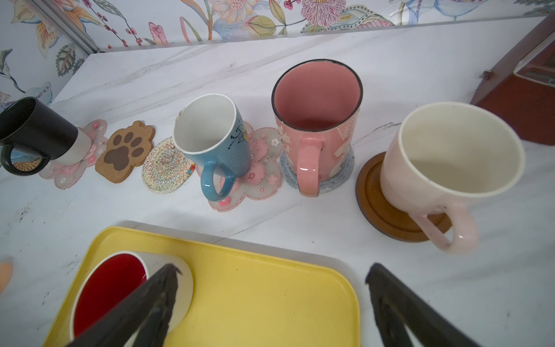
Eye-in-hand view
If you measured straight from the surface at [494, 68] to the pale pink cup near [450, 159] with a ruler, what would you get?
As the crow flies, the surface at [494, 68] to the pale pink cup near [450, 159] is 19.7 centimeters.
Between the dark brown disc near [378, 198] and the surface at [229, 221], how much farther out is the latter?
The distance from the camera to the surface at [229, 221] exceeds that to the dark brown disc near [378, 198] by 3.7 centimeters.
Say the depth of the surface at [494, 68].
The depth at the surface at [494, 68] is 27.5 centimeters.
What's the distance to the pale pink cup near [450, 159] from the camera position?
The camera is separated from the pale pink cup near [450, 159] by 19.8 centimeters.
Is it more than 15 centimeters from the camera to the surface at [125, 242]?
Yes
